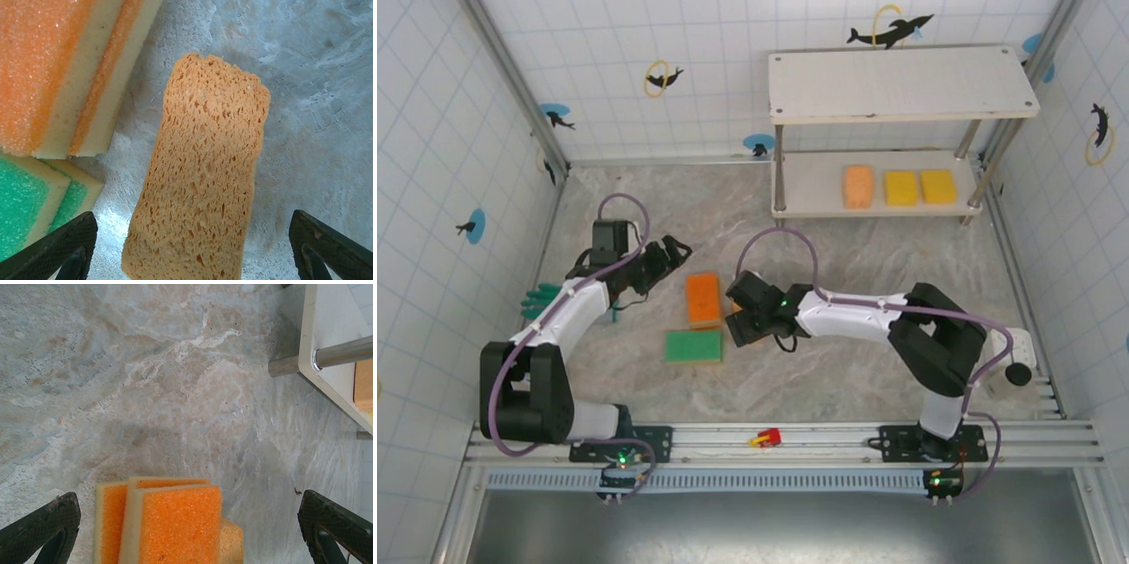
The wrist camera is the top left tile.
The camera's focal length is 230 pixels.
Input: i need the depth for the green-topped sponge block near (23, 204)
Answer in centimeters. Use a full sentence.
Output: The distance between the lens and the green-topped sponge block near (23, 204) is 10.1 centimeters.
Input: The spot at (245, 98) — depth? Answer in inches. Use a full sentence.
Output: Looking through the camera, the spot at (245, 98) is about 3.9 inches away.
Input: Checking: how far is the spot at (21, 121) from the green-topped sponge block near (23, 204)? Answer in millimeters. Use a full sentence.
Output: The segment joining the spot at (21, 121) and the green-topped sponge block near (23, 204) has a length of 45 millimeters.
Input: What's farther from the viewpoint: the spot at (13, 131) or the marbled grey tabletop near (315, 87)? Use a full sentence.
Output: Between the spot at (13, 131) and the marbled grey tabletop near (315, 87), the greater distance from the camera belongs to the marbled grey tabletop near (315, 87).
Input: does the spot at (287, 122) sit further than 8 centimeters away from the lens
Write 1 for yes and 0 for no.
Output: 1
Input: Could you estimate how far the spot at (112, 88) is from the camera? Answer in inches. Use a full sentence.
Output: The spot at (112, 88) has a depth from the camera of 4.2 inches.
